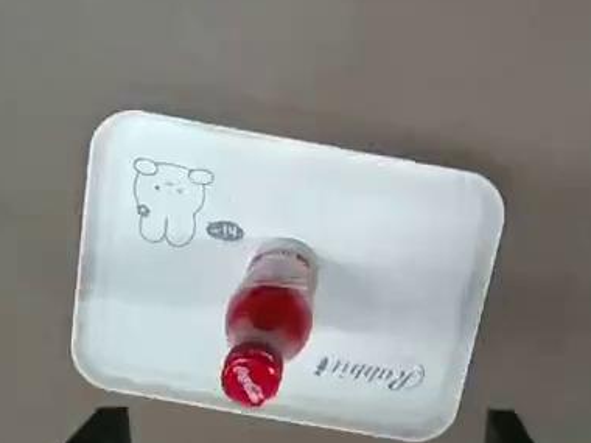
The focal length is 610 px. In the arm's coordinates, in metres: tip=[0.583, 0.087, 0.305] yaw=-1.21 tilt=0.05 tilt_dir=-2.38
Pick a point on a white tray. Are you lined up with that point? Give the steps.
White tray: pixel (162, 355)
Going straight down, the gripper lands at: (331, 221)
Offset right in the picture ≈ -0.136 m
Offset up in the picture ≈ -0.108 m
Picture right, in the arm's axes = (cos(yaw), sin(yaw)) = (cos(-1.21), sin(-1.21)) = (0.353, -0.936)
Picture up, in the arm's axes = (-sin(yaw), cos(yaw)) = (0.936, 0.353)
Move = offset right × picture right + offset up × picture up = -0.136 × (0.353, -0.936) + (-0.108) × (0.936, 0.353) = (-0.149, 0.089) m
New position = tip + move = (0.583, 0.087) + (-0.149, 0.089) = (0.434, 0.176) m
Distance to move = √((-0.149)² + 0.089²) = 0.174 m
Lined up (within 0.02 m)? 0.174 ≥ 0.02, so no
